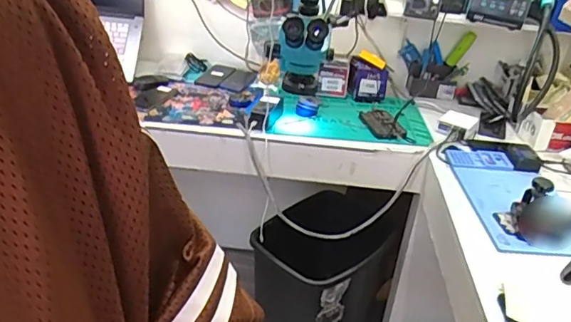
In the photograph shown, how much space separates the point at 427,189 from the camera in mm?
1332

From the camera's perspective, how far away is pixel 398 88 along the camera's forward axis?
1633mm

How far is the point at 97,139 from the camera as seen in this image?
0.726 ft

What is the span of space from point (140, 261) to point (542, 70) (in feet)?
4.82

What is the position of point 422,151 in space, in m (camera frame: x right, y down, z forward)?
(0.347, -0.024, 1.330)

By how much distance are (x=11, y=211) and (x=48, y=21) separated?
7.9 centimetres

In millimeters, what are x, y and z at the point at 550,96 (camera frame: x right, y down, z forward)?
(744, -181, 1473)

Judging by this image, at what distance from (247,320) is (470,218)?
947 millimetres

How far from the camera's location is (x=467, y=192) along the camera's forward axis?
1.20 meters

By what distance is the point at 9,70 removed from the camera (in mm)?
193

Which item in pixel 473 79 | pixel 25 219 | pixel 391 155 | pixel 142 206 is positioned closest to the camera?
pixel 25 219

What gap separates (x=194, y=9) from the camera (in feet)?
4.92

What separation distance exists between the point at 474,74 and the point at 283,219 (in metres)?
0.79

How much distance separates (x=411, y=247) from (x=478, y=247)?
1.117 ft

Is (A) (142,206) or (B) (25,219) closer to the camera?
(B) (25,219)

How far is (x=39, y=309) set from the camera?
0.18 metres

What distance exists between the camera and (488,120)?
1.54 meters

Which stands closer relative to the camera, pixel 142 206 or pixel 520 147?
pixel 142 206

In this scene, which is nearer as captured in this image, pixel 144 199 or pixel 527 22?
pixel 144 199

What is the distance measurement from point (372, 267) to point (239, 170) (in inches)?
18.65

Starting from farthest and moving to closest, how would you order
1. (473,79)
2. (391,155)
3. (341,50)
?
(473,79) → (341,50) → (391,155)

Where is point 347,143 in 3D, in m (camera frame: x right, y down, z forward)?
(0.158, -0.045, 1.352)

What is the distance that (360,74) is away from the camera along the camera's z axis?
149.1 cm
